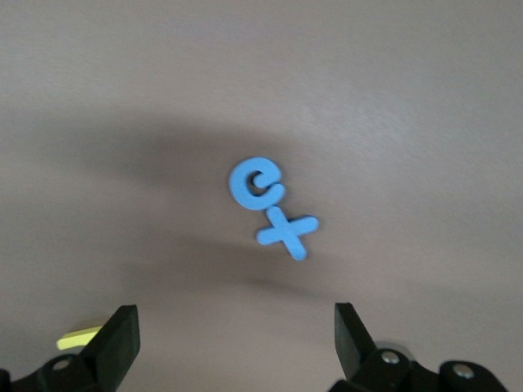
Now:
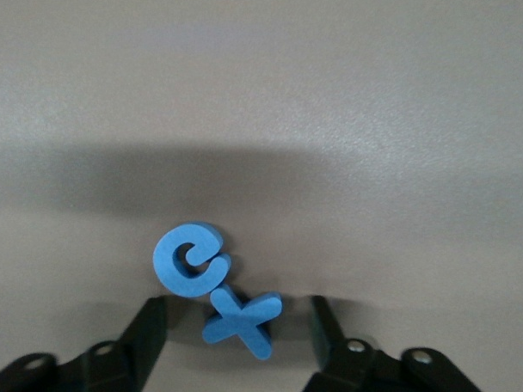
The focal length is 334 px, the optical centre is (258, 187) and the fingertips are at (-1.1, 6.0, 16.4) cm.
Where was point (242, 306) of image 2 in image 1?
[289, 222]
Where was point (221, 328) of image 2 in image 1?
[272, 234]
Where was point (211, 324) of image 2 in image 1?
[264, 231]
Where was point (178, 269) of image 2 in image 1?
[247, 189]
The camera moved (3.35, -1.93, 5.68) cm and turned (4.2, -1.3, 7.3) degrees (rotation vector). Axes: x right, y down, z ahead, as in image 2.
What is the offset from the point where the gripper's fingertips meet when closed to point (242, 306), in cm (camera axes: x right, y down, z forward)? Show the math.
In image 1: (289, 222)
Lens distortion: small
Corrected for the turn = (289, 222) rotated by (-4.2, 1.3, -7.3) degrees = (303, 242)
Disparity in y = 242 - 306 = -64 px
Pixels from centre = 242 - 187 = 55 px
Depth = (focal length * move down - pixels from centre * move ahead) / disparity = (334 * (-1.93) - 55 * 5.68) / (-64) = (-644.62 - 312.4) / (-64) = -957.02 / (-64) = 15.0 cm
Right of the camera = (x - centre x) * depth / focal length = (242 - 258) * 15.0 / 334 = -0.7 cm
Down from the camera = (y - centre y) * depth / focal length = (306 - 187) * 15.0 / 334 = 5.3 cm
From the fingertips = (right, down, depth) - fingertips = (-0.7, 5.3, 15.0) - (-1.1, 6.0, 16.4) = (0.4, -0.7, -1.4) cm
Would closing now pinch that exact spot? yes
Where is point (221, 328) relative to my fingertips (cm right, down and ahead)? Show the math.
In image 1: (272, 234)
Lens distortion: small
Corrected for the turn = (272, 234) rotated by (-4.2, 1.3, -7.3) degrees = (287, 257)
Disparity in y = 257 - 328 = -71 px
Pixels from centre = 257 - 187 = 70 px
Depth = (focal length * move down - pixels from centre * move ahead) / disparity = (334 * (-1.93) - 70 * 5.68) / (-71) = (-644.62 - 397.6) / (-71) = -1042.22 / (-71) = 14.7 cm
Right of the camera = (x - centre x) * depth / focal length = (221 - 258) * 14.7 / 334 = -1.6 cm
Down from the camera = (y - centre y) * depth / focal length = (328 - 187) * 14.7 / 334 = 6.2 cm
From the fingertips = (right, down, depth) - fingertips = (-1.6, 6.2, 14.7) - (-1.1, 6.0, 16.4) = (-0.5, 0.2, -1.7) cm
Would closing now pinch that exact spot? yes
